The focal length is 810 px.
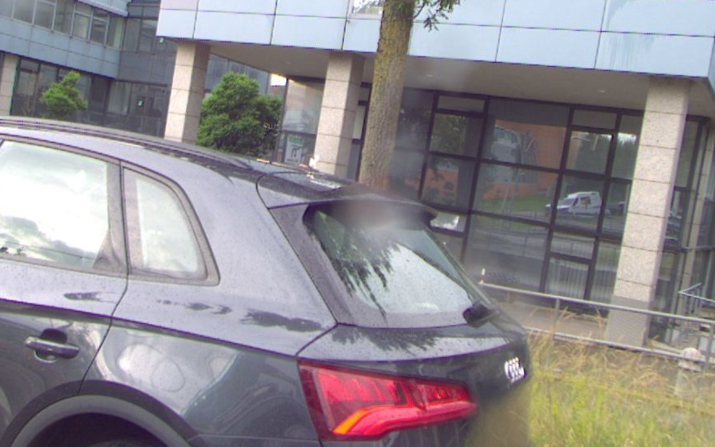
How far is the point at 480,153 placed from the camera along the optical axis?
81.0ft

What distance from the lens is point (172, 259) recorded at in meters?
2.53

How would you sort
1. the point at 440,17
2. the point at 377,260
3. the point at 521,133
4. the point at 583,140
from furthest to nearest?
1. the point at 583,140
2. the point at 521,133
3. the point at 440,17
4. the point at 377,260

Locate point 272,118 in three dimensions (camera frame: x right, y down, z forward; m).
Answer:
(-3.35, -3.89, 30.95)

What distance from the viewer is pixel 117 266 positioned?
3.63 m

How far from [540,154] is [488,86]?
9.39ft

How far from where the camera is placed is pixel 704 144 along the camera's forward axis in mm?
23521

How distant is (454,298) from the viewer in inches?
102

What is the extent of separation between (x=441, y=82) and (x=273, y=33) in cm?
519

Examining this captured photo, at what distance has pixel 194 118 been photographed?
74.5 ft

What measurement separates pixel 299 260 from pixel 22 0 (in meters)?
39.1

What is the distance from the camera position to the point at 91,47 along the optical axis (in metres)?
40.8

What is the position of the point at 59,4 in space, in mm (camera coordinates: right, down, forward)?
(-16031, -11353, 41447)

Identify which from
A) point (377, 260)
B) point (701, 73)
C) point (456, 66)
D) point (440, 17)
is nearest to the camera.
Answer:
point (377, 260)

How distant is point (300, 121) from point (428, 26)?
23.0 m

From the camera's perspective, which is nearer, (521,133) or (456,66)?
(456,66)

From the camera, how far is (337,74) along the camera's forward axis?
20.3 meters

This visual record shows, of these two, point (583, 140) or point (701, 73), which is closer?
point (701, 73)

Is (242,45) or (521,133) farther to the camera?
(521,133)

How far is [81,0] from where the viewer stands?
39.4 m

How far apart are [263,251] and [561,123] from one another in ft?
73.3

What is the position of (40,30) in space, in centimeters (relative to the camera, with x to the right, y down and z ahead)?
(-1550, -908, 3757)

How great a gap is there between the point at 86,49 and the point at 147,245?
135ft
